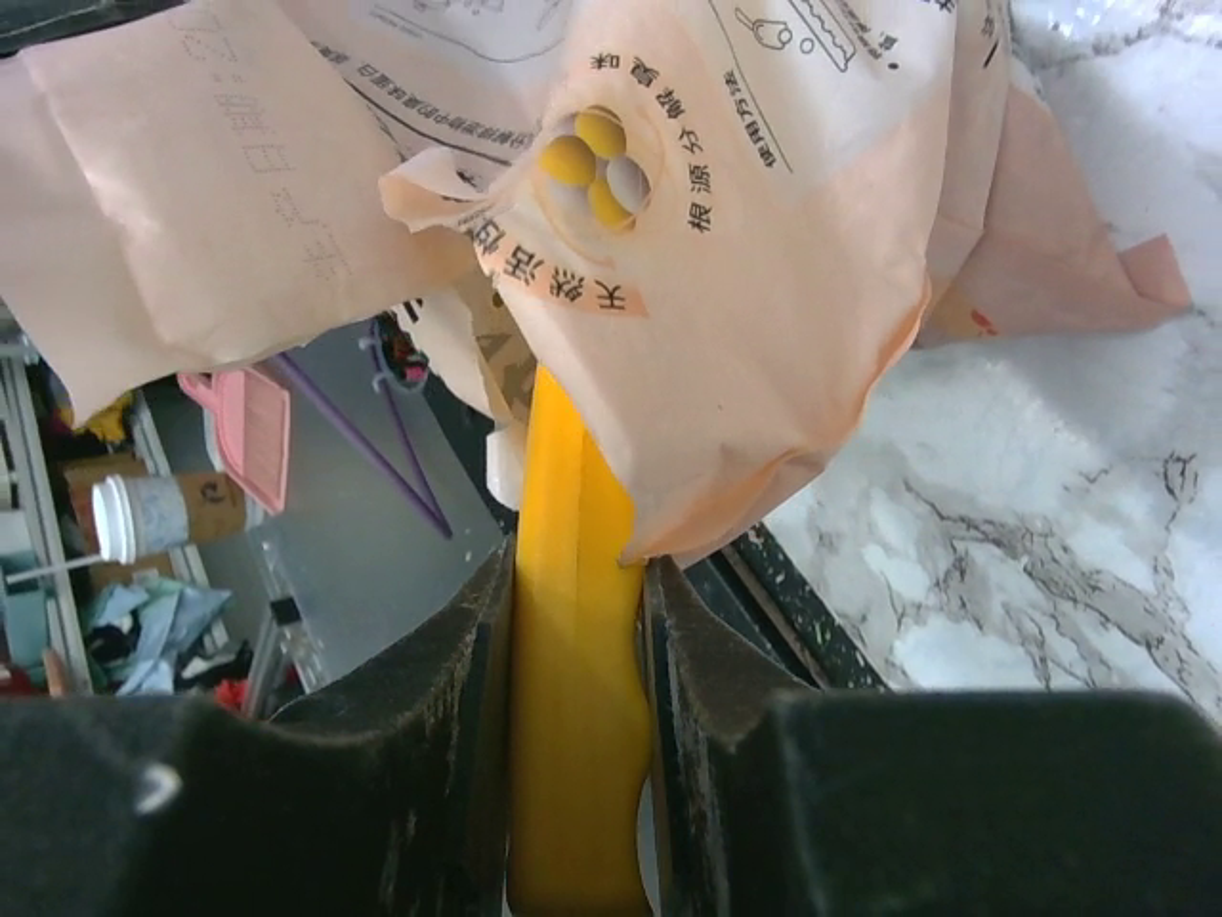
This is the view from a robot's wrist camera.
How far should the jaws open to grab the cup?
0.073 meters.
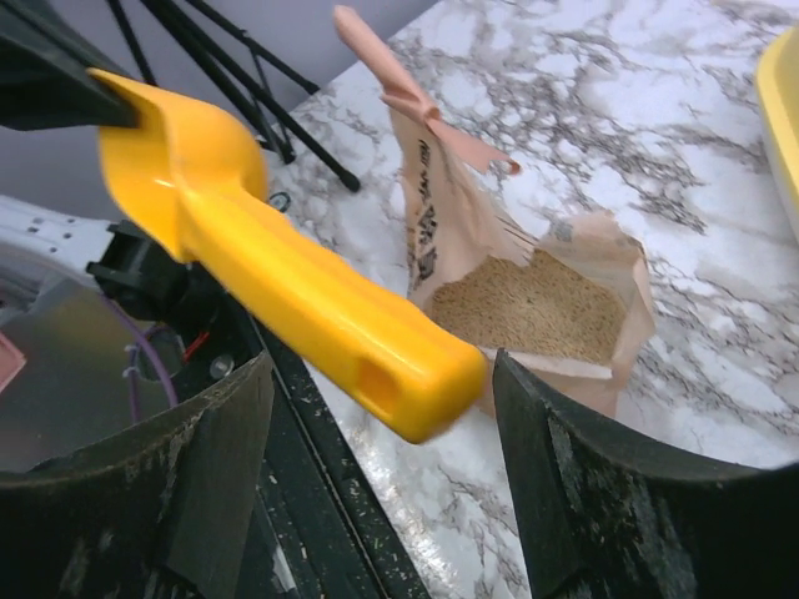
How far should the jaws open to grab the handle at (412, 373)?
0.024 meters.
